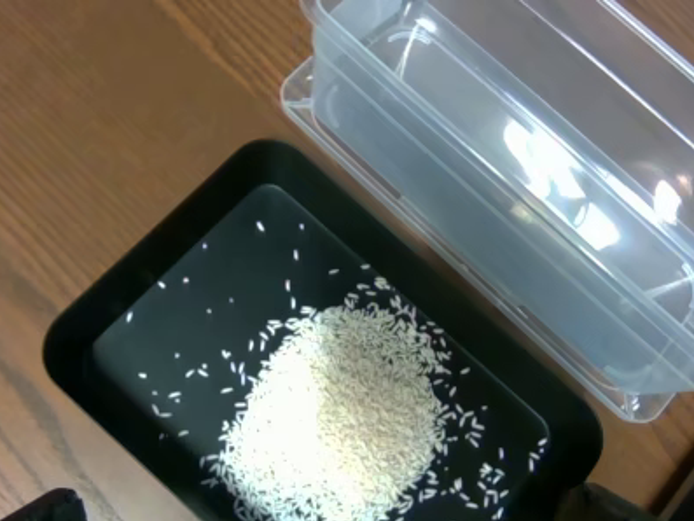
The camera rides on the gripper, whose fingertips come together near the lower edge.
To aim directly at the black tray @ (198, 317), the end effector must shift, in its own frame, down.
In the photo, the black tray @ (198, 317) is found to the left of the gripper.
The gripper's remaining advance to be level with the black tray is 238 mm.
